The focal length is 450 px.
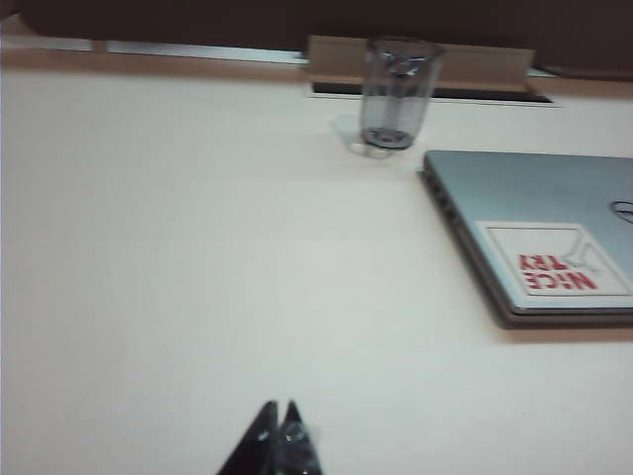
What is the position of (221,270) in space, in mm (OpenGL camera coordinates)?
(-74, -23, -318)

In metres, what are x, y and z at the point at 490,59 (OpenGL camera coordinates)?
(0.266, 0.288, -0.728)

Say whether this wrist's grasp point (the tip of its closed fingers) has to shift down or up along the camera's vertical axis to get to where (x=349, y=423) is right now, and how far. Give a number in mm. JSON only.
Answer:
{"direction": "down", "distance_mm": 57}

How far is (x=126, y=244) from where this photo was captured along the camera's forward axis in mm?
332

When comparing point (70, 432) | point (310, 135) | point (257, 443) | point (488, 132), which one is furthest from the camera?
point (488, 132)

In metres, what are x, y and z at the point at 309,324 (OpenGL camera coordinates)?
(-0.010, -0.054, -0.285)

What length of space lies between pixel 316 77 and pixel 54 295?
52.4 centimetres

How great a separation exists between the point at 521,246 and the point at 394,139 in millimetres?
205

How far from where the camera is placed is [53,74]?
1.974 feet

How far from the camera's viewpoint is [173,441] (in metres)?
0.22

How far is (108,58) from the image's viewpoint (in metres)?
0.67

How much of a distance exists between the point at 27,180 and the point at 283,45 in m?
0.45

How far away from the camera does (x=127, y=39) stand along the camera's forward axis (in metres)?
0.69

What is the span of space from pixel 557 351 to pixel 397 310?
0.335ft

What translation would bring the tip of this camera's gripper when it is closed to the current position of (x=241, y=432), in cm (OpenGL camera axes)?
(-3.2, -5.9, -12.9)

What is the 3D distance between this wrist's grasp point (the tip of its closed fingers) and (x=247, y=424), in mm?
148

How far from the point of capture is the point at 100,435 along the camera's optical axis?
0.711ft

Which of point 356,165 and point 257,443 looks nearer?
point 257,443

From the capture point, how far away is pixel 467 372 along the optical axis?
266 millimetres

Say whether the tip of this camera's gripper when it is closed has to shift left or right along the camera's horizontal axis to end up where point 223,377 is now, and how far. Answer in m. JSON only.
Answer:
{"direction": "left", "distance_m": 0.047}

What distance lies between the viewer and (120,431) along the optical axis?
21.9 cm

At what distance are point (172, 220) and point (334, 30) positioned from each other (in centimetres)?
48.2

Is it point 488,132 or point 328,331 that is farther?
point 488,132

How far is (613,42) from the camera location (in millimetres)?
767

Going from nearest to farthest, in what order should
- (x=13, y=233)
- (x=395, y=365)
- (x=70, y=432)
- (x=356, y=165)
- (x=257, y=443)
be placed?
1. (x=257, y=443)
2. (x=70, y=432)
3. (x=395, y=365)
4. (x=13, y=233)
5. (x=356, y=165)

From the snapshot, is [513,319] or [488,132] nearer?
[513,319]

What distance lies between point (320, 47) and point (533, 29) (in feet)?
1.17
